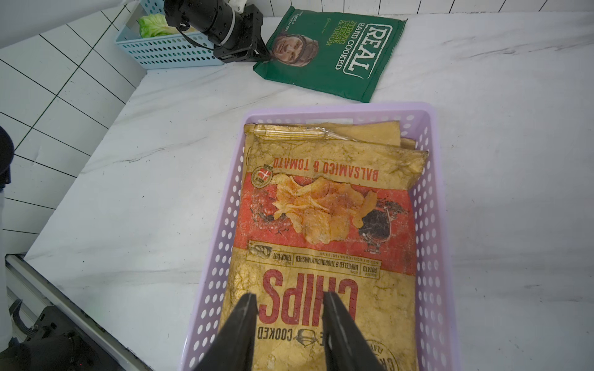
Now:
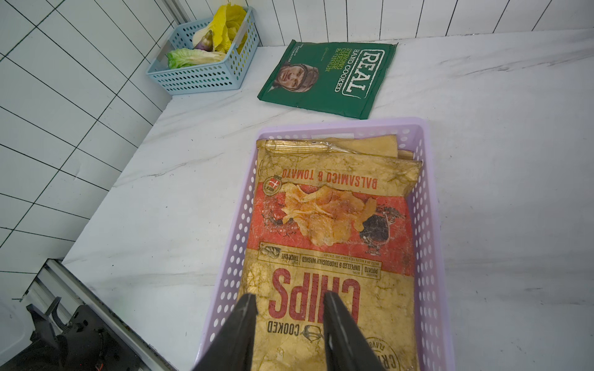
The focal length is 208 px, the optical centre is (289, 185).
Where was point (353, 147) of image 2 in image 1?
[352, 134]
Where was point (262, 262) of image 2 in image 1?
[251, 263]
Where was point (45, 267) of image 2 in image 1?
[5, 264]
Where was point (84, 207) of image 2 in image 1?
[48, 196]
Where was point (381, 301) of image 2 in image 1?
[380, 302]
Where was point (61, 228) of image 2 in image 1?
[21, 219]
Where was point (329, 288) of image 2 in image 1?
[325, 289]
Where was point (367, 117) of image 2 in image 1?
[368, 100]
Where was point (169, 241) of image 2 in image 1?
[146, 234]
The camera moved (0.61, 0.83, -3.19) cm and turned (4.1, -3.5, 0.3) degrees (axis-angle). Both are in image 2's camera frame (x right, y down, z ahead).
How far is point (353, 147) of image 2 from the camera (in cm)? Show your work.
In image 1: (352, 134)
Lens distortion: small
With the camera's turn undone = (352, 134) rotated by (-4.1, 3.5, -0.3) degrees = (365, 148)
Disparity in x = 365 - 353 = 12 px
Pixels from centre = 365 - 289 = 76 px
Depth = (focal length * move right - pixels from centre * move ahead) / disparity = (208 * 0.61 - 76 * (-3.19)) / 12 = (126.88 - (-242.44)) / 12 = 369.32 / 12 = 30.8 cm
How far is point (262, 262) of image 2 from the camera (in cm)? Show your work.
In image 1: (251, 263)
Lens distortion: small
With the camera's turn undone = (251, 263) rotated by (-4.1, 3.5, -0.3) degrees = (264, 280)
Disparity in y = 280 - 262 = 18 px
Pixels from centre = 280 - 185 = 95 px
Depth = (focal length * move down - pixels from centre * move ahead) / disparity = (208 * 0.83 - 95 * (-3.19)) / 18 = (172.64 - (-303.05)) / 18 = 475.69 / 18 = 26.4 cm
